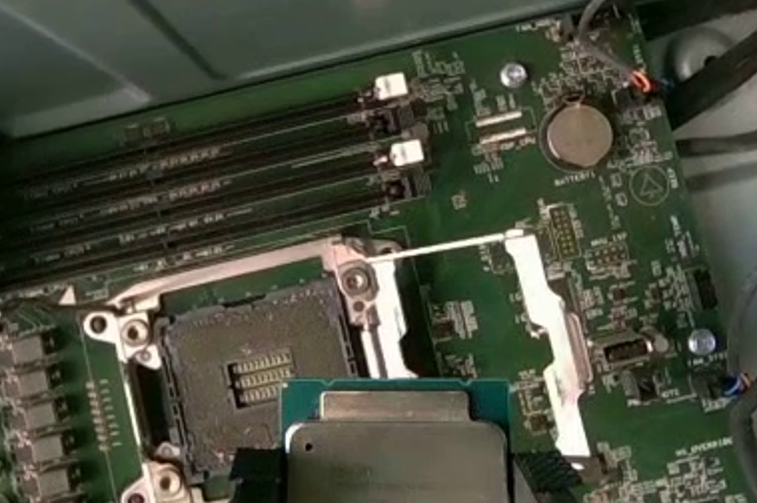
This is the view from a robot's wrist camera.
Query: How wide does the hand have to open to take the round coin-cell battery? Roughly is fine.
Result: 2 centimeters.
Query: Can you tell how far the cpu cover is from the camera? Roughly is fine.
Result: 24 centimeters.
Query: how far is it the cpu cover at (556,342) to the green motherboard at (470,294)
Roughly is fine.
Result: 3 centimeters.
